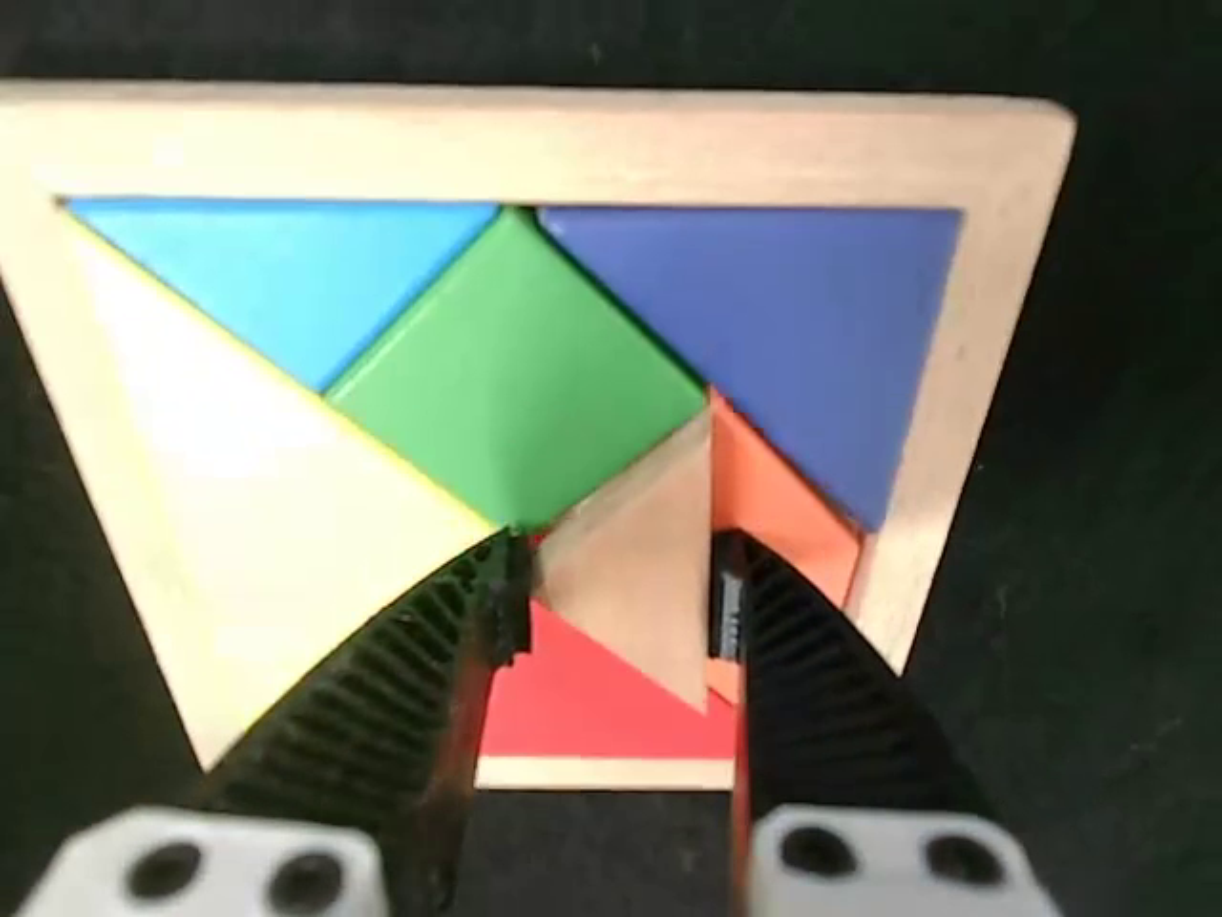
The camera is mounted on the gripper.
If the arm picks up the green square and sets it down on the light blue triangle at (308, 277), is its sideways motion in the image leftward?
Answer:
Yes.
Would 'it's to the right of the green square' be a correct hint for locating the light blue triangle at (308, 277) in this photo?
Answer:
No.
